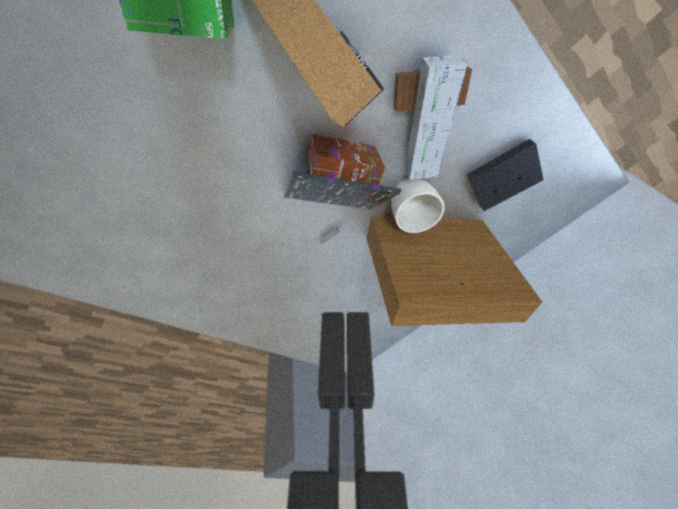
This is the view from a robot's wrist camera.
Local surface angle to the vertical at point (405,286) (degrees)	0 degrees
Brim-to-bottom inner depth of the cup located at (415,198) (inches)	1.9 inches
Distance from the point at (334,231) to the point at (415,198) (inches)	5.5 inches
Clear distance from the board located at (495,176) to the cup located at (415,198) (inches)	2.2 inches
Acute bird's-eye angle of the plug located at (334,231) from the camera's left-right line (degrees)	40 degrees
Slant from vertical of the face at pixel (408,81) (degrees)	90 degrees
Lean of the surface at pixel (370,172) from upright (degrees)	90 degrees
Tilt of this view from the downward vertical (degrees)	44 degrees
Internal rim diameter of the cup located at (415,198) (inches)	2.6 inches
